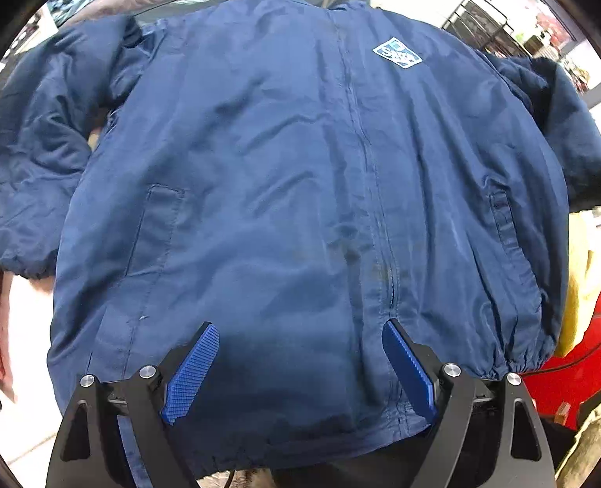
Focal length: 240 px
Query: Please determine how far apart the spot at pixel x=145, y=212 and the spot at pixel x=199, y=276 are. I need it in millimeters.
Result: 61 mm
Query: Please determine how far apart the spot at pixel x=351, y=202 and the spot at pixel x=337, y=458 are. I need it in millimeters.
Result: 217 mm
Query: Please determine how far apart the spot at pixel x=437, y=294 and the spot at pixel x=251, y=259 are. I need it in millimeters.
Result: 170 mm
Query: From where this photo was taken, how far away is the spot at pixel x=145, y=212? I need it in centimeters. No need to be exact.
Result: 14 cm
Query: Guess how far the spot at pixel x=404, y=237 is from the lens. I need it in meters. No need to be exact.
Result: 0.20 m
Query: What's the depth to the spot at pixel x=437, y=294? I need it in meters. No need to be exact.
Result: 0.20 m
